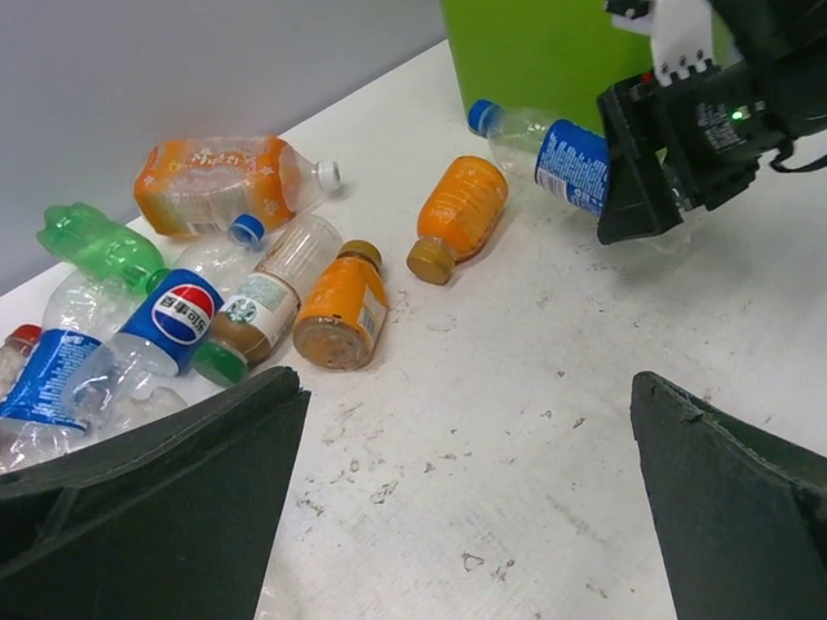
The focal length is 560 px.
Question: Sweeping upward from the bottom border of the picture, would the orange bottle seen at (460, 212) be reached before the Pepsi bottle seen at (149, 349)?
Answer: No

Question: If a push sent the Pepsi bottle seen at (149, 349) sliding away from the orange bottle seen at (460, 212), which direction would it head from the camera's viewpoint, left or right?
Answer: Left

